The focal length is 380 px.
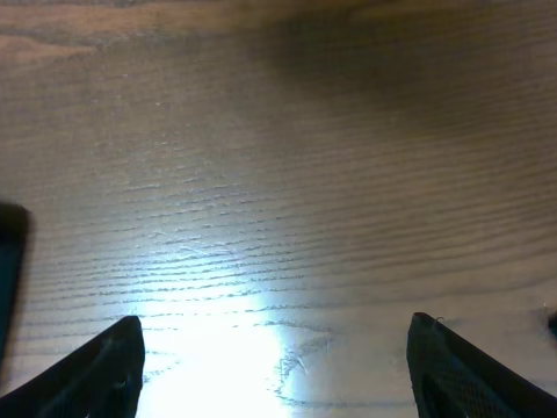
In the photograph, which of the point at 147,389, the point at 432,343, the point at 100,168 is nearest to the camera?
the point at 432,343

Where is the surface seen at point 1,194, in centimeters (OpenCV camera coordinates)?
(-15.6, -0.8, 20.7)

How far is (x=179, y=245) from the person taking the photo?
216 millimetres

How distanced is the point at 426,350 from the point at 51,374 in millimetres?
75

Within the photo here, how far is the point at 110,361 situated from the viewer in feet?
0.252

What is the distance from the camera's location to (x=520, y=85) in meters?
0.210

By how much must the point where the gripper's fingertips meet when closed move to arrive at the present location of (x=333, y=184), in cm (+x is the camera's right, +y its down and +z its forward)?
(3.3, -4.9, 12.0)

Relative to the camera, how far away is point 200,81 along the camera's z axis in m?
0.202

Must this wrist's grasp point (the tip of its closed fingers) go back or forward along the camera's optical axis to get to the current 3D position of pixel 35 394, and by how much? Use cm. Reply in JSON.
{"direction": "back", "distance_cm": 3.6}

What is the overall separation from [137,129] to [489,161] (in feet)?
0.653

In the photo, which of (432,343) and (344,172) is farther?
(344,172)

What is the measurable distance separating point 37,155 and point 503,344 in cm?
29.8

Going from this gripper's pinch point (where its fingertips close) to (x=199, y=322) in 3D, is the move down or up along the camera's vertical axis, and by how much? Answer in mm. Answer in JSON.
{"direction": "down", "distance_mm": 33}

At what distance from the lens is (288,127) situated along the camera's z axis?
208mm

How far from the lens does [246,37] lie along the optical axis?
0.200m

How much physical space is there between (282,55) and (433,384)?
0.173 metres

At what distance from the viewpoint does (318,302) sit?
0.226m

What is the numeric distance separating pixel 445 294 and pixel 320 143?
0.388 ft

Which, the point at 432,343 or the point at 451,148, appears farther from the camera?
the point at 451,148

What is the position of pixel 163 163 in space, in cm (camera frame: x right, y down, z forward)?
(-6.4, -2.6, 20.9)

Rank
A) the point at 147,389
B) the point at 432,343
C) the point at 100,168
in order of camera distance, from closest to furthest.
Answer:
the point at 432,343 → the point at 100,168 → the point at 147,389

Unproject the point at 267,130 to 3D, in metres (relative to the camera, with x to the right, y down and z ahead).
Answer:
(-0.006, -0.043, 0.208)

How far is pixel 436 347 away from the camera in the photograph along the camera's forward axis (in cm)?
7.8

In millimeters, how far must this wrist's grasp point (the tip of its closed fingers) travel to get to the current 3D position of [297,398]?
164

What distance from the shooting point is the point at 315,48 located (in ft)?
0.663

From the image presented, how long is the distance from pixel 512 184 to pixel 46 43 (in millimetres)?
270
